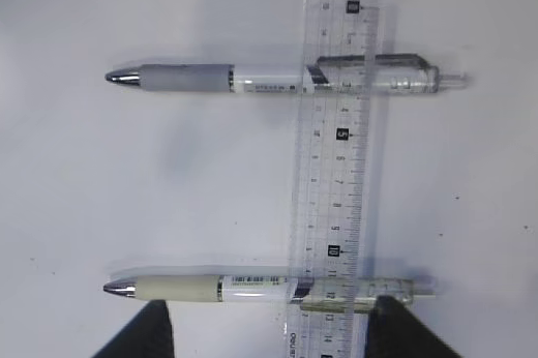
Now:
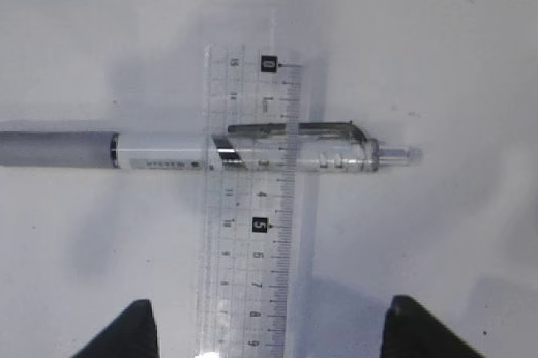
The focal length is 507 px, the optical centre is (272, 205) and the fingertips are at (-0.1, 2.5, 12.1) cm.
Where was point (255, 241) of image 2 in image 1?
[339, 147]
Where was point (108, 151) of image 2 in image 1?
[226, 78]
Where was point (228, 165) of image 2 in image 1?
[318, 87]
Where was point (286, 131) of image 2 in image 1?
[365, 60]
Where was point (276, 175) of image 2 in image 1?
[356, 94]
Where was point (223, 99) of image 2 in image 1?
[316, 36]
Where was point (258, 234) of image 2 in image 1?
[340, 141]
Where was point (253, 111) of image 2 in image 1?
[339, 44]
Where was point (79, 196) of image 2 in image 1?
[201, 115]
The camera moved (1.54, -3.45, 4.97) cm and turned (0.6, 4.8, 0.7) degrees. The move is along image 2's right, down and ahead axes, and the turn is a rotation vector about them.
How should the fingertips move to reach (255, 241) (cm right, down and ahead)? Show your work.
In image 1: (339, 147)
Lens distortion: small
Without the rotation = (339, 147) rotated by (-0.6, -4.8, -0.7) degrees = (295, 152)
Parallax in y = 152 - 241 = -89 px
Pixels from centre = 152 - 205 = -53 px
Depth = (focal length × move down - pixels from centre × move ahead) / parallax = (507 × (-3.45) - (-53) × 4.97) / (-89) = (-1749.15 - (-263.41)) / (-89) = -1485.74 / (-89) = 16.7 cm
Right of the camera = (x - centre x) × depth / focal length = (255 - 272) × 16.7 / 507 = -0.6 cm
Down from the camera = (y - centre y) × depth / focal length = (241 - 205) × 16.7 / 507 = 1.2 cm
Offset = (right, down, depth) - fingertips = (-0.6, 1.2, 16.7) - (-0.1, 2.5, 12.1) = (-0.5, -1.3, 4.6) cm
Is that point where the fingertips would close? no
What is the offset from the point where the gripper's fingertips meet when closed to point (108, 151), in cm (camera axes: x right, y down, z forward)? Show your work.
In image 1: (226, 78)
Lens distortion: small
Without the rotation = (226, 78) rotated by (-0.6, -4.8, -0.7) degrees = (181, 83)
Parallax in x = 181 - 108 = 73 px
Pixels from centre = 181 - 272 = -91 px
Depth = (focal length × move right - pixels from centre × move ahead) / parallax = (507 × 1.54 - (-91) × 4.97) / 73 = (780.78 - (-452.27)) / 73 = 1233.05 / 73 = 16.9 cm
Right of the camera = (x - centre x) × depth / focal length = (108 - 272) × 16.9 / 507 = -5.5 cm
Down from the camera = (y - centre y) × depth / focal length = (151 - 205) × 16.9 / 507 = -1.8 cm
Offset = (right, down, depth) - fingertips = (-5.5, -1.8, 16.9) - (-0.1, 2.5, 12.1) = (-5.4, -4.3, 4.8) cm
Is that point where the fingertips would close? no
